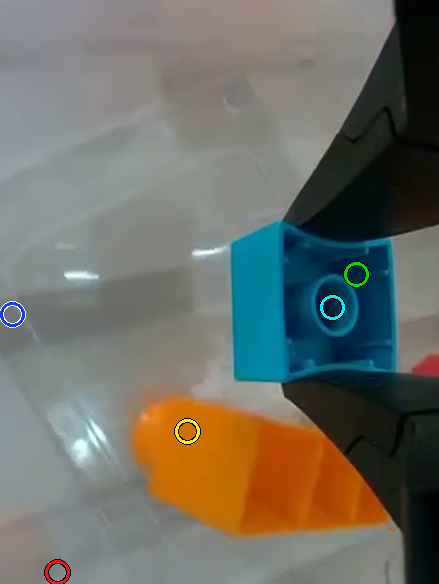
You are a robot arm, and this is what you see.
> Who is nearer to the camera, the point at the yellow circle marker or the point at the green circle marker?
the point at the green circle marker
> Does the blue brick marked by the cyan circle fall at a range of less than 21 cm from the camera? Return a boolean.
true
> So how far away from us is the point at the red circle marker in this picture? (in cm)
~15.7 cm
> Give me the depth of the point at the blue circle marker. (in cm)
~16.6 cm
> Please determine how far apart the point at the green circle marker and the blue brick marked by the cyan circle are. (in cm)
~1.0 cm
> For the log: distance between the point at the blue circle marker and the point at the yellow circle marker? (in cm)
~7.4 cm
